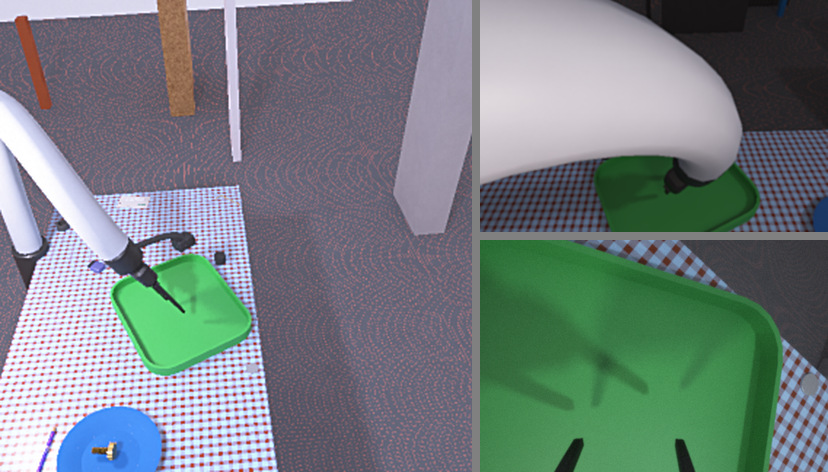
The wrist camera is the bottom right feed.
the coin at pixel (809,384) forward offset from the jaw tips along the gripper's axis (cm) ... 8.4
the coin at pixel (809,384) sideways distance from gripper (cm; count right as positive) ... 19.7
